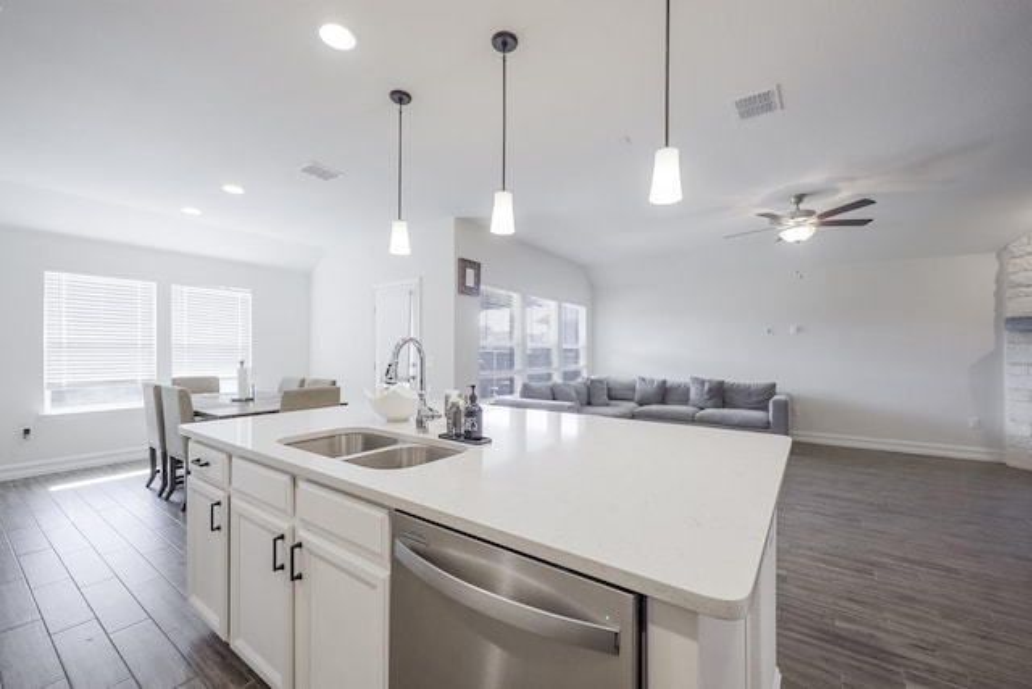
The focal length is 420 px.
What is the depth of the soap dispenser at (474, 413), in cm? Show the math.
Edges: (472, 384), (474, 441)
Physical size ≈ 23.1 cm
Size in pixels = √((474 − 472)² + (441 − 384)²) = 57 px
Distance = focal length × physical size / size in pixels = 420 × 23.1 / 57 = 170.2 cm
